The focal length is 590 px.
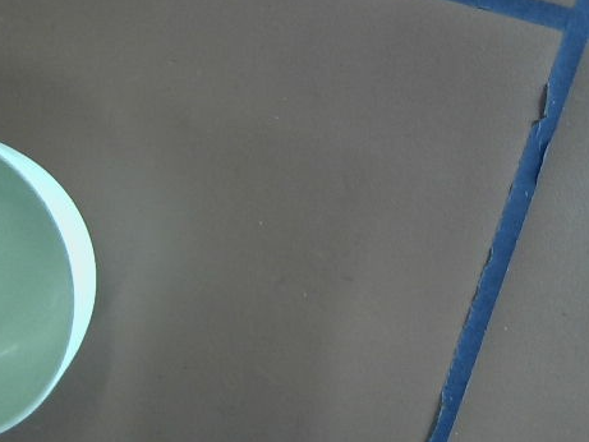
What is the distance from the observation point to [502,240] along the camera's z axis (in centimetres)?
26.4

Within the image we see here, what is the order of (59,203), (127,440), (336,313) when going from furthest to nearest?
(127,440), (336,313), (59,203)

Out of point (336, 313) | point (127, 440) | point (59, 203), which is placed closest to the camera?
point (59, 203)

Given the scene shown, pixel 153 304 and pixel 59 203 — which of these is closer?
pixel 59 203

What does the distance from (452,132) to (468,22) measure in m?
0.048

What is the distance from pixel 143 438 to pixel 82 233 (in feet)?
0.364

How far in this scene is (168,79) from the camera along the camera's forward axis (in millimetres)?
275

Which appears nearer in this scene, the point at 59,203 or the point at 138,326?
the point at 59,203

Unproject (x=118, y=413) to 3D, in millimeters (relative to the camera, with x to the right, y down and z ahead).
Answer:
(-88, 96, 304)

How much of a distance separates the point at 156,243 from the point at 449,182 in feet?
0.463

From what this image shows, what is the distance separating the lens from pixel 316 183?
0.272 m

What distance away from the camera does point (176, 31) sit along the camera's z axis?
0.889ft

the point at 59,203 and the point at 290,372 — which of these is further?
the point at 290,372

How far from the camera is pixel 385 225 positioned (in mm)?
270

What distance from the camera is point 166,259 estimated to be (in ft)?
0.946

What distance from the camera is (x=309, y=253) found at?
0.277m

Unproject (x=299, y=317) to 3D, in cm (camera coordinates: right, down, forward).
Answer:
(0.2, 4.6, 28.3)

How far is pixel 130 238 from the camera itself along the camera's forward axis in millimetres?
290

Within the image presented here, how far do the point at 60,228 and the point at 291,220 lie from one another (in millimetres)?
99

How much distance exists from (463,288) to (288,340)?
8.5 cm

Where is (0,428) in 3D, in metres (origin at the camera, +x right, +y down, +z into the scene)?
(-0.120, 0.085, 0.250)

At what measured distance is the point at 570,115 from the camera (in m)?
0.252

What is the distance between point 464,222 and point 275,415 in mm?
129
